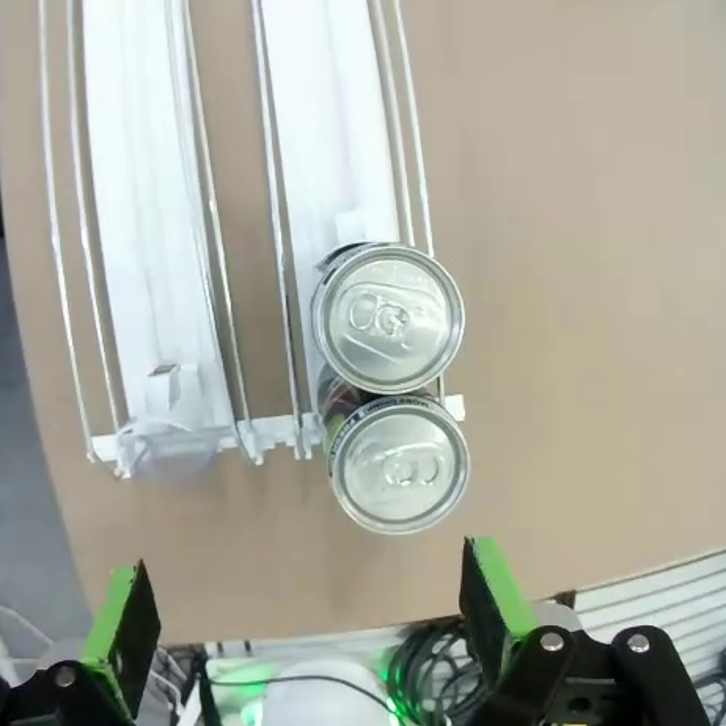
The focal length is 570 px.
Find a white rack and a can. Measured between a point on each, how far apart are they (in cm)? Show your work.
White rack: at (341, 142), depth ≈ 31.7 cm
Can: at (387, 305), depth ≈ 20.1 cm
Offset in the image plane ≈ 12.3 cm
Depth offset = 31.7 − 20.1 = 11.6 cm
Straight-line distance = √(offset in the image plane² + depth offset²) = √(12.3² + 11.6²) = 16.9 cm
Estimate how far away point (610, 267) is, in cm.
33.6
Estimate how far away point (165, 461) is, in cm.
36.6
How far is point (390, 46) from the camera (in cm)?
30.3
